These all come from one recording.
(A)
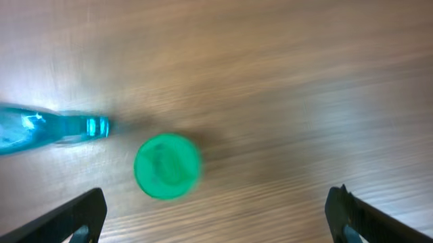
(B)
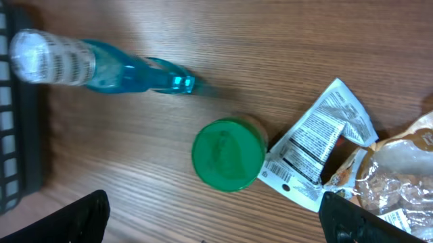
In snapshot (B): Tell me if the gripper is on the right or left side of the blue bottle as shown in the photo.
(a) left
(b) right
(b)
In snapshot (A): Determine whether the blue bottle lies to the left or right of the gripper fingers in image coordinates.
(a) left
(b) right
(a)
